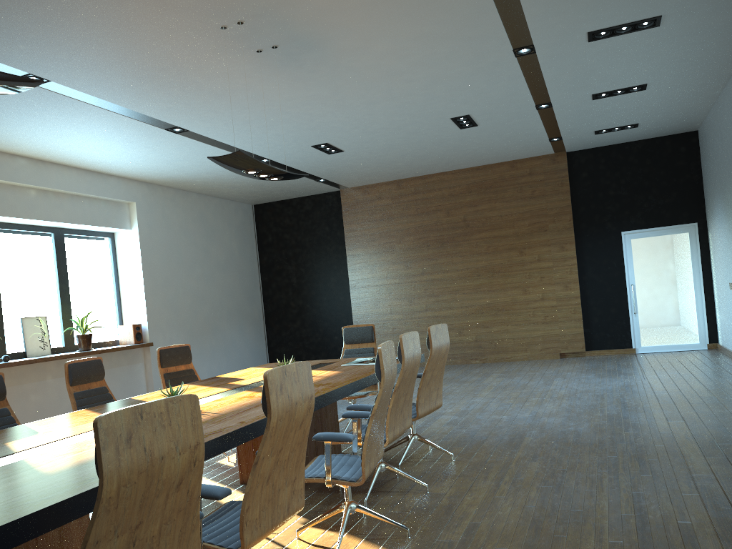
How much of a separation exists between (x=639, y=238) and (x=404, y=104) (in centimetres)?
566

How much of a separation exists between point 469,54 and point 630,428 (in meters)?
3.89

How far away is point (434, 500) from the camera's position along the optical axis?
4.22m

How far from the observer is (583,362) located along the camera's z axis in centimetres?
1063

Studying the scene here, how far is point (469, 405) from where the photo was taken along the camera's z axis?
301 inches

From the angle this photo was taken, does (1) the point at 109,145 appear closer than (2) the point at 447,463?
No

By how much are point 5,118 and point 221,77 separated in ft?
8.31

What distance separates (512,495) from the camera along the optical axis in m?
4.18

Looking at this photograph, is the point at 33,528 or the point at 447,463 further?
the point at 447,463

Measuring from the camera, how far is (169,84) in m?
6.32

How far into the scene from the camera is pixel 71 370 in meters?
5.13

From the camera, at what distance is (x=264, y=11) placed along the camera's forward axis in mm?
4968

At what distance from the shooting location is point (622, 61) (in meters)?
6.94

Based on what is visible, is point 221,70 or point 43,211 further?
point 43,211

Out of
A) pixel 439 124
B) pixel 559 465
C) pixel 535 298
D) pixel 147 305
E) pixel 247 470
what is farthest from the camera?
pixel 535 298

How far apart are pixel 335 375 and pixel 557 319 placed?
7.43 meters

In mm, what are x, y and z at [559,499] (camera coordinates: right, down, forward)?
(1224, 1238, 4009)

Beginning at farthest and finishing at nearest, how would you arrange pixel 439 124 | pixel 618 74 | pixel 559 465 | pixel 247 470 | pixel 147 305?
pixel 147 305 > pixel 439 124 > pixel 618 74 > pixel 247 470 > pixel 559 465

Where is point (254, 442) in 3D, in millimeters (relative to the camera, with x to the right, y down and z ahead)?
(-892, 1109, 5049)

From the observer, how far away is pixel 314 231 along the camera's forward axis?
1328 centimetres

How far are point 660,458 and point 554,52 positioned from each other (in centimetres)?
412

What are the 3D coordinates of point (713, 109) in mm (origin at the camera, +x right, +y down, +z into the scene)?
(5064, -2842, 9241)

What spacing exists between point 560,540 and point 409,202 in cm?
961
